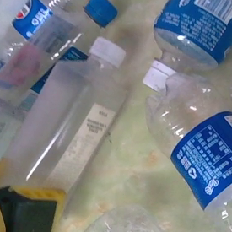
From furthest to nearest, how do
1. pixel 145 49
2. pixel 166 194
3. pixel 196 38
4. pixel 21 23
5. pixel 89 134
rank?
pixel 21 23
pixel 145 49
pixel 89 134
pixel 166 194
pixel 196 38

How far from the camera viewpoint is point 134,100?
1.036ft

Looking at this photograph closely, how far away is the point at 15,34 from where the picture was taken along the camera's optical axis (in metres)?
0.37

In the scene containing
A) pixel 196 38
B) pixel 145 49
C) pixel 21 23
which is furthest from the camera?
pixel 21 23

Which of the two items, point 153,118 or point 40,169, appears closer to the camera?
point 153,118

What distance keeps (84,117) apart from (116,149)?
0.05 m

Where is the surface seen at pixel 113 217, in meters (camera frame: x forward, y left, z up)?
(0.241, 0.001, -0.071)

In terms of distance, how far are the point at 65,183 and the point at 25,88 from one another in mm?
104

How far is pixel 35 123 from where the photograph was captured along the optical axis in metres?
0.30

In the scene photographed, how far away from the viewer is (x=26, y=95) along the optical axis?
0.34 meters

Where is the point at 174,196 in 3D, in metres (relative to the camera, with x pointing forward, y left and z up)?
(0.267, -0.047, -0.065)

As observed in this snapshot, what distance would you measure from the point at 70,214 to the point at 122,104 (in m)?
0.11

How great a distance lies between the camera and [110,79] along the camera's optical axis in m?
0.30

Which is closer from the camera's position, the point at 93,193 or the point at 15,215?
the point at 15,215

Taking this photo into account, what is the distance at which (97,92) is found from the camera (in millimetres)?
288

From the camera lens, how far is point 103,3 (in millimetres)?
325

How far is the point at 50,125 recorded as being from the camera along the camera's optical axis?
29.2 cm

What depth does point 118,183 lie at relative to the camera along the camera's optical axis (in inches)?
11.89

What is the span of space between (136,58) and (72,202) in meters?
0.15

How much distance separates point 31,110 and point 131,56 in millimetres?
109

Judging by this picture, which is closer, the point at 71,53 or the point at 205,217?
the point at 205,217

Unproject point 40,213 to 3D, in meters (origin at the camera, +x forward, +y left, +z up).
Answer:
(0.256, 0.055, -0.070)

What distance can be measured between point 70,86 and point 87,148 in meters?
0.06
